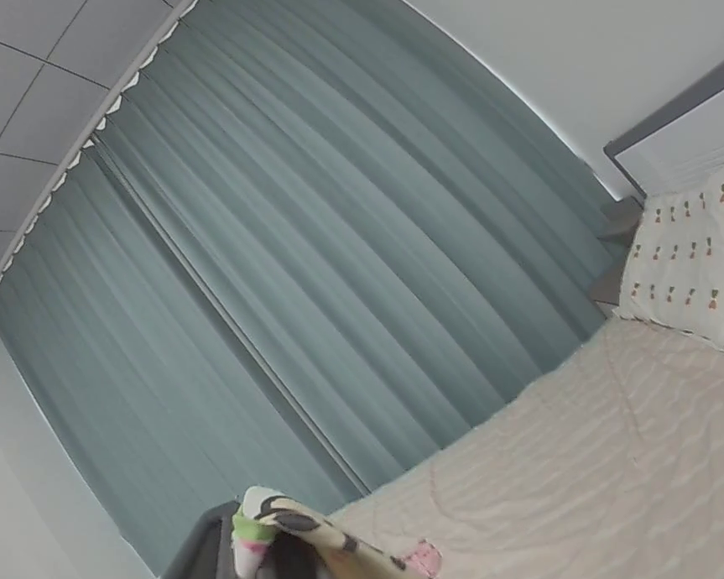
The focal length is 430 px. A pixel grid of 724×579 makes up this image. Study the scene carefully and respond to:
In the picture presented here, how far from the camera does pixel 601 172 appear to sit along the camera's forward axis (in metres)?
1.706

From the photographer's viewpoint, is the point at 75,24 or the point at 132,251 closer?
the point at 75,24

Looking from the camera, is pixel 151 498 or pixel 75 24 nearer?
pixel 75 24

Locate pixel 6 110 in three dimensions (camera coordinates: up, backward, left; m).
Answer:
(0.934, -1.590, 1.735)

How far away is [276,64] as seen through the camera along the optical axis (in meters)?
1.972

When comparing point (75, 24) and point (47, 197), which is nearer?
point (75, 24)

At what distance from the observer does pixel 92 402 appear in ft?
7.587

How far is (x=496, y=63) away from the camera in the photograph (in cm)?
170.3

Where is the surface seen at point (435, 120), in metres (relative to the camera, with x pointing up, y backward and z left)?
(0.728, -1.876, -0.346)

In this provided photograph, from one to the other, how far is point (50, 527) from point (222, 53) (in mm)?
2948

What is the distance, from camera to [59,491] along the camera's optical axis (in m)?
2.156

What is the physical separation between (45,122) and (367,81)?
1764mm

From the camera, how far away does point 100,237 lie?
2.224 metres

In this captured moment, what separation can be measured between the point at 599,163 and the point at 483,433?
1.111m

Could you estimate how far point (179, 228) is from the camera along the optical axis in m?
2.120

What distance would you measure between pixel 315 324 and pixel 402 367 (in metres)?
0.443

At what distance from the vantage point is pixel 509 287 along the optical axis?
187.1cm

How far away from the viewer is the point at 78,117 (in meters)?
2.046

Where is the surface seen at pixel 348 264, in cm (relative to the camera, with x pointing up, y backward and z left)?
(11.1, -198.1, 5.8)

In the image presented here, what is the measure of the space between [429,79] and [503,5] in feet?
2.067

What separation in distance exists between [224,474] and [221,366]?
2.037 feet
